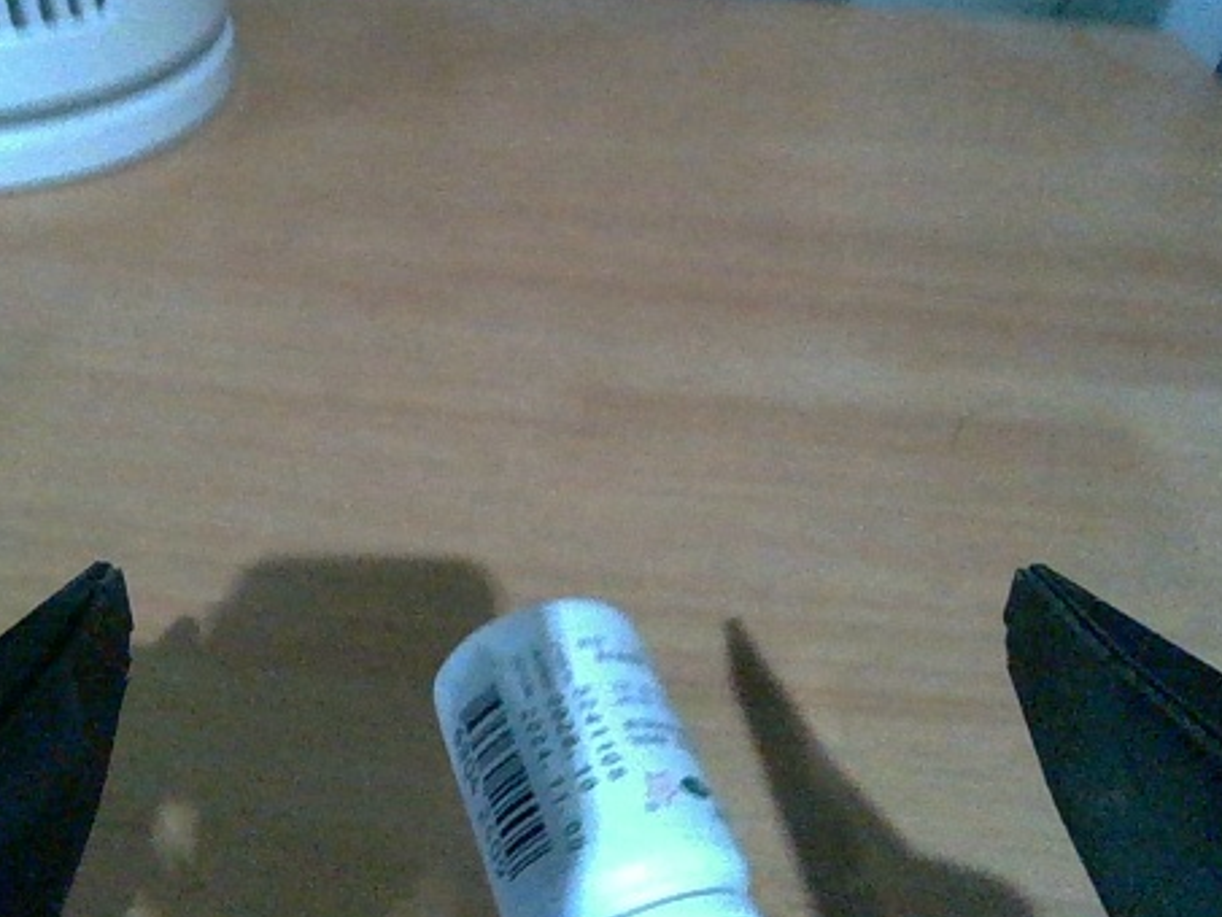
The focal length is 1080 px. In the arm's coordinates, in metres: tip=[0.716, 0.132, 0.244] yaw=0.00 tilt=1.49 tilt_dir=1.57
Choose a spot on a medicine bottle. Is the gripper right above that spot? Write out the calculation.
Medicine bottle: at (584, 805)
Going straight down, the gripper lands at: (544, 801)
Offset right in the picture ~ 0.004 m
Offset up in the picture ~ -0.001 m
Picture right, in the arm's axes = (cos(yaw), sin(yaw)) = (cos(0.00), sin(0.00)) = (1.000, 0.000)
Picture up, in the arm's axes = (-sin(yaw), cos(yaw)) = (0.000, 1.000)
Move = offset right * picture right + offset up * picture up = 0.004 * (1.000, 0.000) + (-0.001) * (0.000, 1.000) = (0.004, -0.001) m
Target = tip + move = (0.716, 0.132) + (0.004, -0.001) = (0.720, 0.131) m
Distance to move = sqrt(0.004**2 + (-0.001)**2) = 0.004 m
Lined up (within 0.02 m)? 0.004 < 0.02, so yes
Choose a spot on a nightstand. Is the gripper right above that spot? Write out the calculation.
Nightstand: at (743, 246)
Going straight down, the gripper lands at: (544, 801)
Offset right in the picture ~ 0.054 m
Offset up in the picture ~ 0.153 m
Picture right, in the arm's axes = (cos(yaw), sin(yaw)) = (cos(0.00), sin(0.00)) = (1.000, 0.000)
Picture up, in the arm's axes = (-sin(yaw), cos(yaw)) = (0.000, 1.000)
Move = offset right * picture right + offset up * picture up = 0.054 * (1.000, 0.000) + 0.153 * (0.000, 1.000) = (0.054, 0.153) m
Target = tip + move = (0.716, 0.132) + (0.054, 0.153) = (0.770, 0.285) m
Distance to move = sqrt(0.054**2 + 0.153**2) = 0.162 m
Lined up (within 0.02 m)? 0.162 >= 0.02, so no
